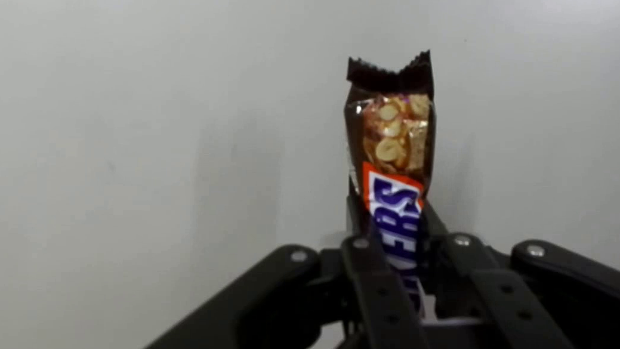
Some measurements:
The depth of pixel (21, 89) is 21.4 centimeters.
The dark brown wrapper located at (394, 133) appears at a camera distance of 14.9 centimeters.
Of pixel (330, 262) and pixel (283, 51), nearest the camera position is pixel (330, 262).
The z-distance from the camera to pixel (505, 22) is 22.1 centimeters.
